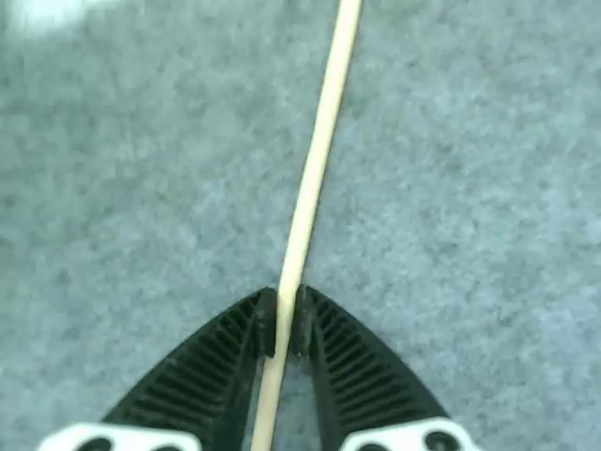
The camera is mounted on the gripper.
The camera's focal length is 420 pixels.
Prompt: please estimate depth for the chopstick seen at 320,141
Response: about 133mm

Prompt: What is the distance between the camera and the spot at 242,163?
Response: about 137mm

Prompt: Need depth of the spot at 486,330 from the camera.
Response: about 129mm

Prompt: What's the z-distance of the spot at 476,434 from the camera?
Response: about 132mm

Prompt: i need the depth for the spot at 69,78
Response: about 135mm

